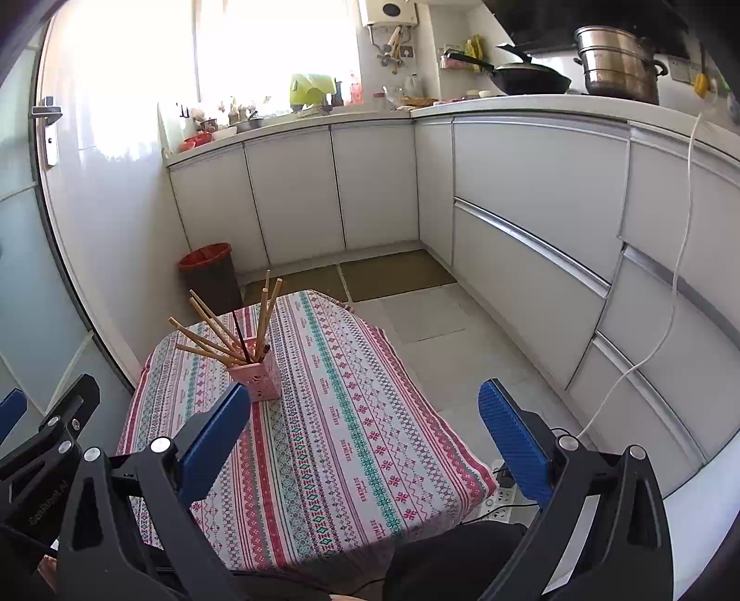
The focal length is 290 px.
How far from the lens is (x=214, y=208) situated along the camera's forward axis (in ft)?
3.864

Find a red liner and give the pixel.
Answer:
[206, 255]

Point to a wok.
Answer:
(527, 76)

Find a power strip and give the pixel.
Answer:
(502, 497)

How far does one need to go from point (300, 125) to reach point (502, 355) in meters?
1.235

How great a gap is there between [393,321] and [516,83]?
3.331 ft

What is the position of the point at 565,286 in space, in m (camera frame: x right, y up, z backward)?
(0.480, 0.044, -0.561)

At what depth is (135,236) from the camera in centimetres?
75.6

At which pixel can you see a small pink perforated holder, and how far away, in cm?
(256, 379), 45.5 cm

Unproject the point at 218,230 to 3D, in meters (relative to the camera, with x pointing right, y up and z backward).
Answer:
(-0.724, 0.368, -1.242)

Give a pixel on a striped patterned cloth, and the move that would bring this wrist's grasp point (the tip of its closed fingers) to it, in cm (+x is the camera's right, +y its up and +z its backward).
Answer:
[333, 416], offset (-5.5, -15.0, -32.2)

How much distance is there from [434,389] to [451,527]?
1.552 feet

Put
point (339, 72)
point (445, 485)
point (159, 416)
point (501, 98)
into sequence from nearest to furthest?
point (445, 485) → point (159, 416) → point (501, 98) → point (339, 72)

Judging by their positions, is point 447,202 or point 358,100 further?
point 358,100

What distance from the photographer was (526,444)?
0.232ft

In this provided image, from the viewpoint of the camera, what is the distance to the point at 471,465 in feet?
1.162

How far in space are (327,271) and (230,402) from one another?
139.6 cm

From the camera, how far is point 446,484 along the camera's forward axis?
32.7 cm

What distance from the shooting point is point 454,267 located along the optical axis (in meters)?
1.178

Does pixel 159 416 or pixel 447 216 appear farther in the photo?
pixel 447 216

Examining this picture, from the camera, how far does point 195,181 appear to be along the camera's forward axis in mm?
1080

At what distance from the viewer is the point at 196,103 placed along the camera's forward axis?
1.238 m
